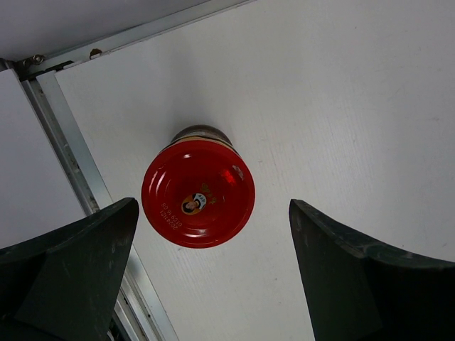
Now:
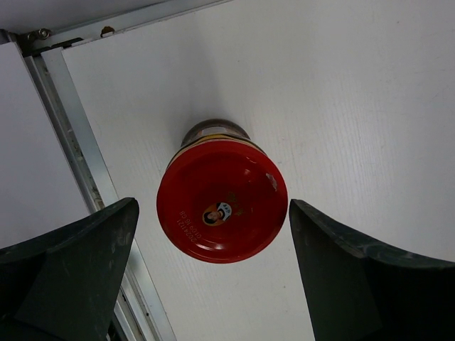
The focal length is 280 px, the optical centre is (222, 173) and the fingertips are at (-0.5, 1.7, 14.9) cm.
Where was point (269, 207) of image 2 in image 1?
[239, 195]
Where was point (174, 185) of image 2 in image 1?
[155, 181]
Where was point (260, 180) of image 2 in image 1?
[229, 172]
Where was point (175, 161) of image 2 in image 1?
[155, 160]
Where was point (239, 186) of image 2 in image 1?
[210, 178]
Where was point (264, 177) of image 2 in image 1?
[232, 169]
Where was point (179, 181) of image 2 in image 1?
[159, 177]
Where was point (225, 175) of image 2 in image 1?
[198, 170]
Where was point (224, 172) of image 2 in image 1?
[197, 167]
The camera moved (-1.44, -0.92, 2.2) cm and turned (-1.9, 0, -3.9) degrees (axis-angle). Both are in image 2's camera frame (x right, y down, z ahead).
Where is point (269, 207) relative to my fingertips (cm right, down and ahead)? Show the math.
Match in image 1: (239, 195)
Lens distortion: small
With the camera's turn undone = (239, 195) rotated by (1.9, 0, 3.9) degrees = (238, 187)
Parallax in x = 238 - 269 = -31 px
Pixels from centre = 238 - 222 = 16 px
Depth = (focal length · move right - pixels from centre · move ahead) / parallax = (280 · (-1.44) - 16 · 2.2) / (-31) = (-403.2 - 35.2) / (-31) = -438.4 / (-31) = 14.1 cm
Right of the camera = (x - centre x) · depth / focal length = (269 - 222) · 14.1 / 280 = 2.4 cm
Down from the camera = (y - centre y) · depth / focal length = (207 - 173) · 14.1 / 280 = 1.7 cm
From the fingertips = (right, down, depth) - fingertips = (2.4, 1.7, 14.1) - (-0.5, 1.7, 14.9) = (2.9, 0.0, -0.8) cm
Between the fingers? maybe
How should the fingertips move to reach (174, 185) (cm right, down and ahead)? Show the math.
Match in image 1: (155, 181)
Lens distortion: small
With the camera's turn undone = (155, 181) rotated by (1.9, 0, 3.9) degrees = (155, 167)
Parallax in x = 155 - 174 = -19 px
Pixels from centre = 155 - 222 = -67 px
Depth = (focal length · move right - pixels from centre · move ahead) / parallax = (280 · (-1.44) - (-67) · 2.2) / (-19) = (-403.2 - (-147.4)) / (-19) = -255.8 / (-19) = 13.5 cm
Right of the camera = (x - centre x) · depth / focal length = (174 - 222) · 13.5 / 280 = -2.3 cm
Down from the camera = (y - centre y) · depth / focal length = (185 - 173) · 13.5 / 280 = 0.6 cm
From the fingertips = (right, down, depth) - fingertips = (-2.3, 0.6, 13.5) - (-0.5, 1.7, 14.9) = (-1.8, -1.1, -1.4) cm
Between the fingers? no
